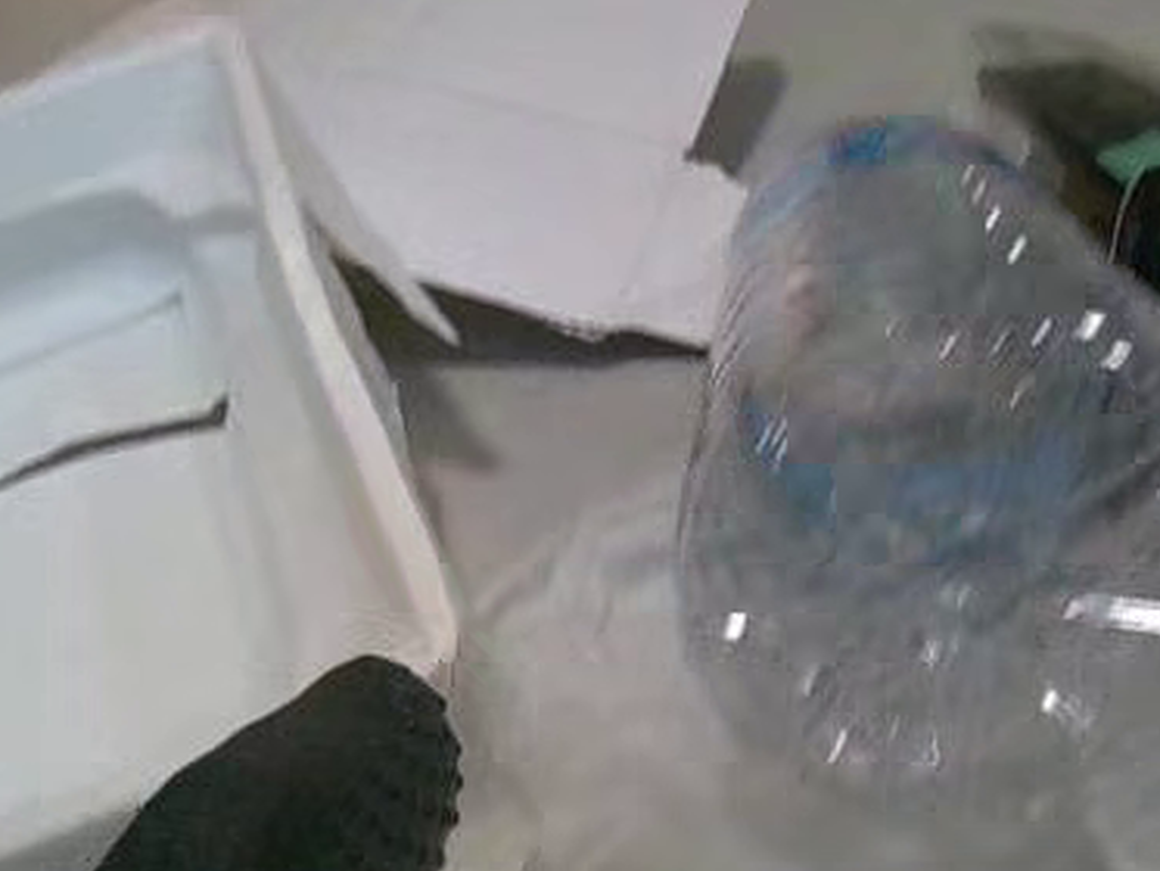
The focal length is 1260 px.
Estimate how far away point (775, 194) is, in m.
0.143
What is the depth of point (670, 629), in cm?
14.5
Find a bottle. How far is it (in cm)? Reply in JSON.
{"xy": [968, 558], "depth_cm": 12.5}
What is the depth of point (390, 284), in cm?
20.4
